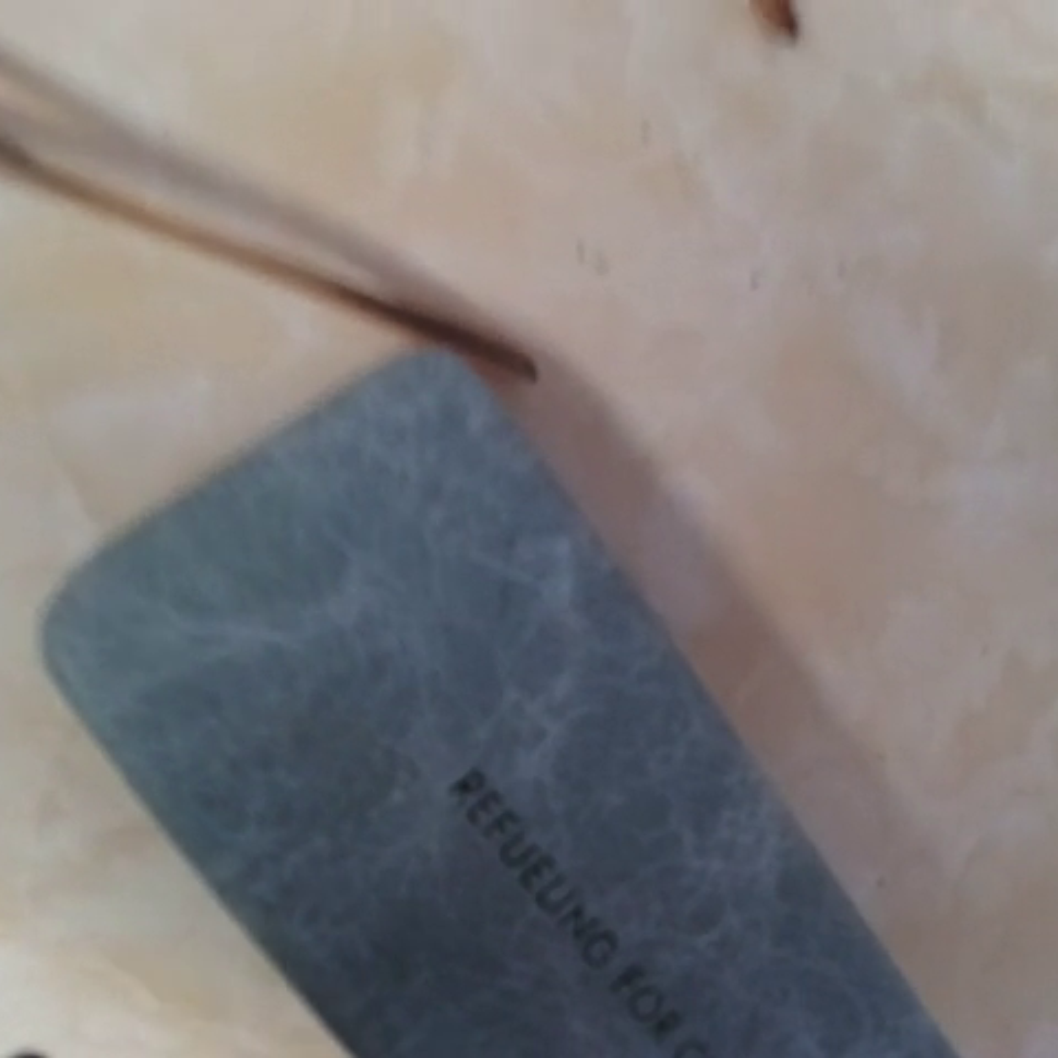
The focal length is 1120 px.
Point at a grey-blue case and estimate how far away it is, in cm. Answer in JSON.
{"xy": [371, 666], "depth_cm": 13.4}
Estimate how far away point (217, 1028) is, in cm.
15.7
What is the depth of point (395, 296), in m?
0.174
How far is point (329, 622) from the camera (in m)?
0.133
